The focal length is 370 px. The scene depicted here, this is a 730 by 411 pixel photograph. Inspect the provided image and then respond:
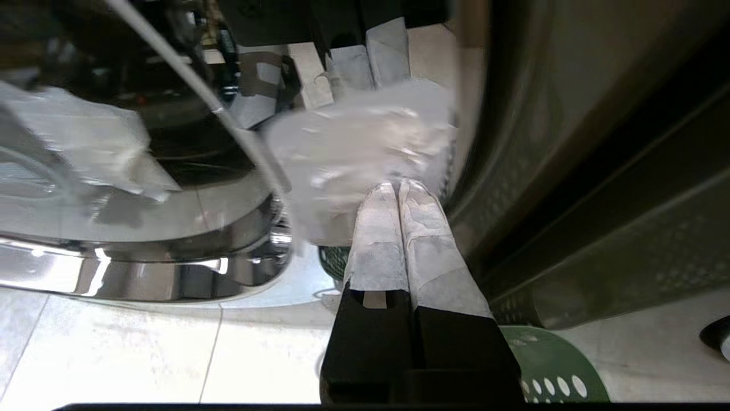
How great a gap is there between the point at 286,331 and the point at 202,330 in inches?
6.32

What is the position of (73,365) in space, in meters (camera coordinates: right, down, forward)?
(-0.542, 0.296, 0.669)

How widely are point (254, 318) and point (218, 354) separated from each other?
88 millimetres

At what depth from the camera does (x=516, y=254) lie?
303 mm

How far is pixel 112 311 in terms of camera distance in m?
0.711

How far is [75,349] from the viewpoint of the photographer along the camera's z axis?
0.681 metres

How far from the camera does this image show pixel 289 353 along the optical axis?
0.681 meters

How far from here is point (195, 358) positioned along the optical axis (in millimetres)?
676

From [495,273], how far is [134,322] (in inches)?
27.30

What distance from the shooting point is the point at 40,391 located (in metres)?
0.650

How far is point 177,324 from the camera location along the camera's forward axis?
0.702 meters

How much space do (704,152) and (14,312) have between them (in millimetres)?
1027

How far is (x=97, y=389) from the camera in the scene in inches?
25.66

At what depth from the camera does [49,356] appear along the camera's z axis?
675 mm

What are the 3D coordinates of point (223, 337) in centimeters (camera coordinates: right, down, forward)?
(-27.1, 25.0, 69.2)

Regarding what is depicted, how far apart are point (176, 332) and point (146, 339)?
0.057 m

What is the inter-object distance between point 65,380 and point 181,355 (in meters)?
0.207

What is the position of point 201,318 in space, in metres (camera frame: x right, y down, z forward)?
(-0.320, 0.220, 0.705)
